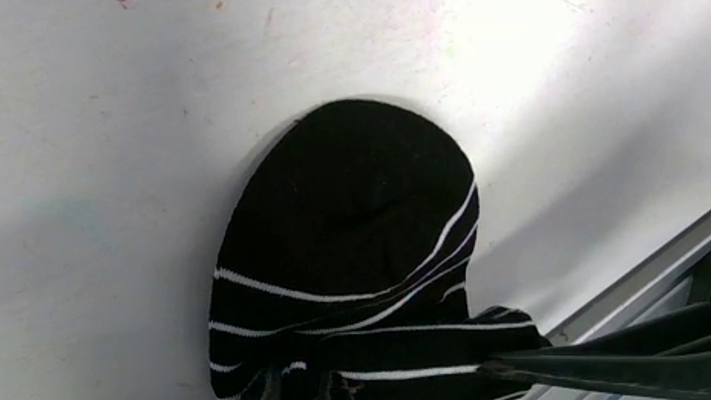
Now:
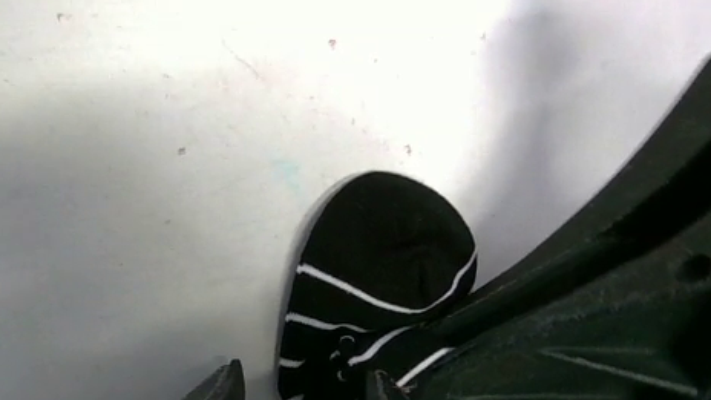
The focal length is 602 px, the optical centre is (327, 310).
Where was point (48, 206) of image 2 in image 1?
out of view
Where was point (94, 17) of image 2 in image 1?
out of view
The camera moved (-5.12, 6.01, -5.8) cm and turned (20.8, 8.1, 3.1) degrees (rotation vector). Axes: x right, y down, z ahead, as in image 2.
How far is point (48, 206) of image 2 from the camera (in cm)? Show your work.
Same point in image 1: out of view, so can't triangulate
Depth ≈ 11.9 cm
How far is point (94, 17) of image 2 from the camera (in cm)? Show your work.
Same point in image 1: out of view, so can't triangulate
Depth ≈ 11.9 cm
